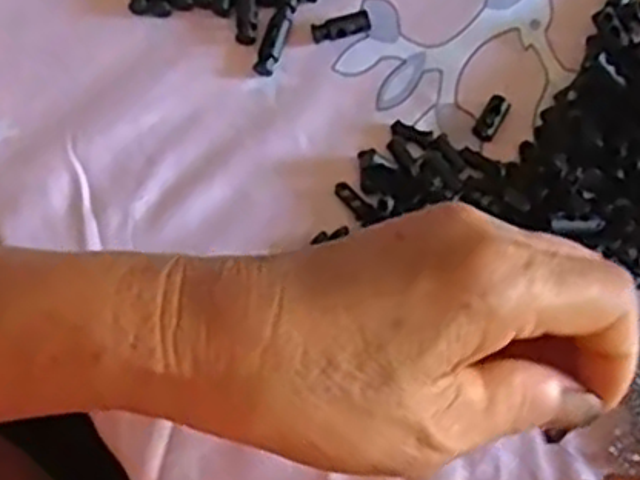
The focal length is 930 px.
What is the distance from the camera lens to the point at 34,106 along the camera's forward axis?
0.38 metres

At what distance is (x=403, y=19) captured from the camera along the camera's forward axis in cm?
39.2

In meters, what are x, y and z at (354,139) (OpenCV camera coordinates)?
(0.014, -0.040, 0.373)

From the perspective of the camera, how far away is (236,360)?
235 mm

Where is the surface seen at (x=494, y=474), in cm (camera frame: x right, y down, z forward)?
(6.3, 8.5, 33.2)

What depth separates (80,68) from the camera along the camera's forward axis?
1.273 feet

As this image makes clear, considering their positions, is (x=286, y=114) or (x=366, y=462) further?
(x=286, y=114)

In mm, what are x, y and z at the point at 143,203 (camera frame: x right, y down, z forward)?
(-69, -14, 369)

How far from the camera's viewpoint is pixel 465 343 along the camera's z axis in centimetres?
24.1

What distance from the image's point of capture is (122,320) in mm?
241

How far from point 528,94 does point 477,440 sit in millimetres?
173

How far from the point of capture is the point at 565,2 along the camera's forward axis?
0.39 meters

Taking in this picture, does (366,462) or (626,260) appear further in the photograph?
(626,260)

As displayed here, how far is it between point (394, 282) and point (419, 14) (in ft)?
0.61

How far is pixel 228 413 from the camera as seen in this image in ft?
0.79

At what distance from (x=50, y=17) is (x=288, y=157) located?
0.12 m

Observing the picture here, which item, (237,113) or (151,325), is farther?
(237,113)

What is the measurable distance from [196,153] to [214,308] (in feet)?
0.48

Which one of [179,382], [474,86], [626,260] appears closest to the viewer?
[179,382]

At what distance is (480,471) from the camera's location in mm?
332

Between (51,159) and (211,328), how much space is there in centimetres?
16.6

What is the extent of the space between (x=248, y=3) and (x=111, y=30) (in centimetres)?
5.8

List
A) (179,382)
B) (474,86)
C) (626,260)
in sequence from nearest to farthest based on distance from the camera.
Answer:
(179,382)
(626,260)
(474,86)
